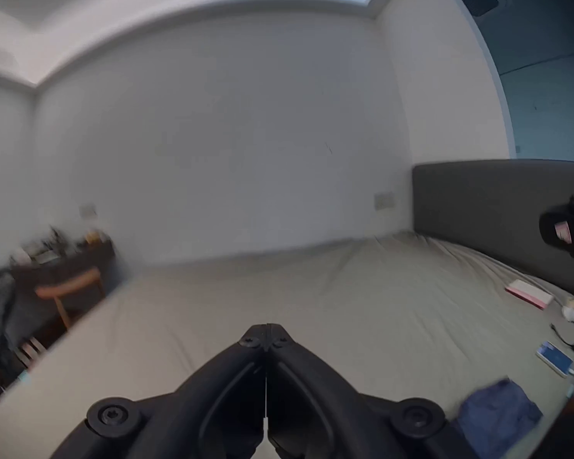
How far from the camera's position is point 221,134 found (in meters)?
1.26

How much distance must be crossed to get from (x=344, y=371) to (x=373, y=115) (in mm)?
1550

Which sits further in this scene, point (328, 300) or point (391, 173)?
point (391, 173)

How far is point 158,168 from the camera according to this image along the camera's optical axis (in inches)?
48.47

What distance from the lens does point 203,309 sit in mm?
778

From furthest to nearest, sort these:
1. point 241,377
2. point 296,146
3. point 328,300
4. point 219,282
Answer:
1. point 296,146
2. point 219,282
3. point 328,300
4. point 241,377

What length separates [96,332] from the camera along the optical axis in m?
0.56

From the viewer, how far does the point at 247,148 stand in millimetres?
1295

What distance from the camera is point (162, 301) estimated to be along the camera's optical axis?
2.761 feet

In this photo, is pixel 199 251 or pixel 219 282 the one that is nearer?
pixel 219 282

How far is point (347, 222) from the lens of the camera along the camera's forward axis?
58.07 inches

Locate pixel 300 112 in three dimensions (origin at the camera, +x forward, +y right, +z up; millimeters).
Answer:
(1298, 100, 764)

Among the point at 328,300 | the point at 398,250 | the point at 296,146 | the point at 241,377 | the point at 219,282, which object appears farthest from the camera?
the point at 296,146

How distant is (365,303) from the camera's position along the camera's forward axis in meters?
0.73

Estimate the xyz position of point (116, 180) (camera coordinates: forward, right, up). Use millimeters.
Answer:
(1190, -1185, 353)

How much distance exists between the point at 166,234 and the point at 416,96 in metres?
2.00

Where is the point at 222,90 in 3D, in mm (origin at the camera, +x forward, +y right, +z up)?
(1203, -403, 911)

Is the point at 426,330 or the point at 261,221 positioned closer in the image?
the point at 426,330

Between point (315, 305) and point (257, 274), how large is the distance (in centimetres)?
41.6

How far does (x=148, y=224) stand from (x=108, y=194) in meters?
0.40

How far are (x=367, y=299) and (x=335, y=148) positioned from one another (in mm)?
1002

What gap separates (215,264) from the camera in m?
1.29

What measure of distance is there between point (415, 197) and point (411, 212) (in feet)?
0.43
